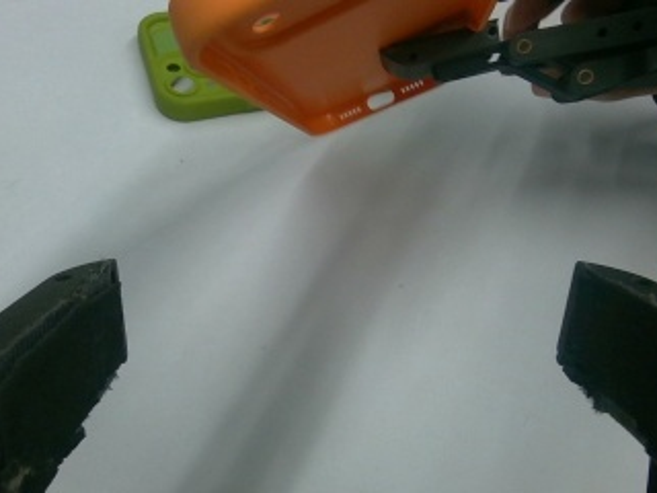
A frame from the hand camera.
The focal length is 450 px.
<question>farther from camera: the spot at (46, 430) than the spot at (107, 74)?</question>
<answer>Nope</answer>
<question>Please report the distance between the lens and the spot at (298, 50).</question>
<answer>135mm</answer>
<question>Need depth of the spot at (616, 224) from the camera.</question>
<answer>268mm</answer>
<question>How far back from the lens is the spot at (485, 190)?</question>
<answer>258mm</answer>
